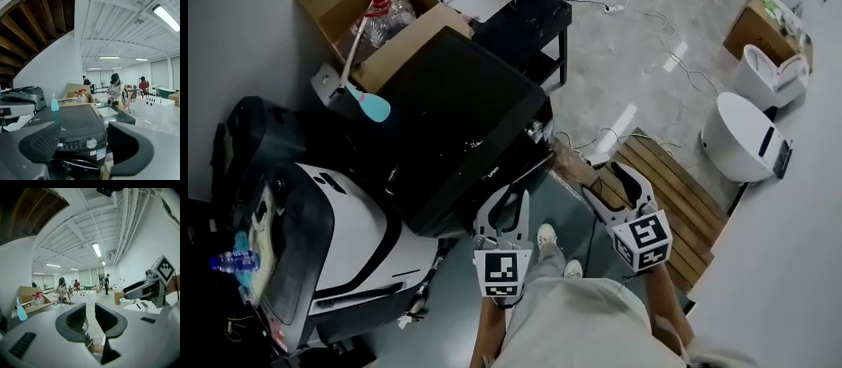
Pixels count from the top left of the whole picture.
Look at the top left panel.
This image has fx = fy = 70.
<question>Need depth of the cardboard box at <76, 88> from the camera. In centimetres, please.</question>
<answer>171.6 centimetres, roughly.</answer>
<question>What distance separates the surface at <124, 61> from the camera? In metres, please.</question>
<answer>4.757 metres.</answer>
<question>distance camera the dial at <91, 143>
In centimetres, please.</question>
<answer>38.1 centimetres, roughly.</answer>
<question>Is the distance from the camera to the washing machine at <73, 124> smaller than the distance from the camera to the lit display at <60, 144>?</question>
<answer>no</answer>
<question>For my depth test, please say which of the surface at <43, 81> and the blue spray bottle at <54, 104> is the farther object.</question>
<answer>The surface at <43, 81>, it's more distant.</answer>
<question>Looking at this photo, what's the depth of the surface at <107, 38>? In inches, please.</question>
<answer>It's roughly 90.8 inches from the lens.</answer>
